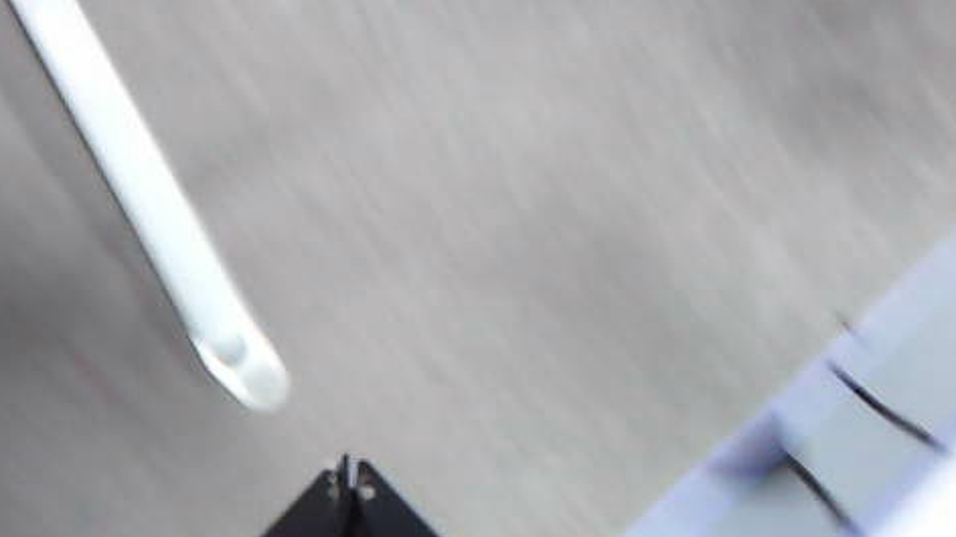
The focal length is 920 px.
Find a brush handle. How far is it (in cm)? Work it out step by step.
Pixel: (237, 355)
Edge pixels: (108, 180), (159, 152)
Size in the image = √((159 − 108)² + (180 − 152)²) = 58 px
Real size ≈ 1.9 cm
Distance = focal length × real size / size in the image = 920 × 1.9 / 58 = 30.1 cm
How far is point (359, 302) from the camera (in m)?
0.315
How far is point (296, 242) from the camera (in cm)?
31.8
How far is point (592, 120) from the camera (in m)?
0.361
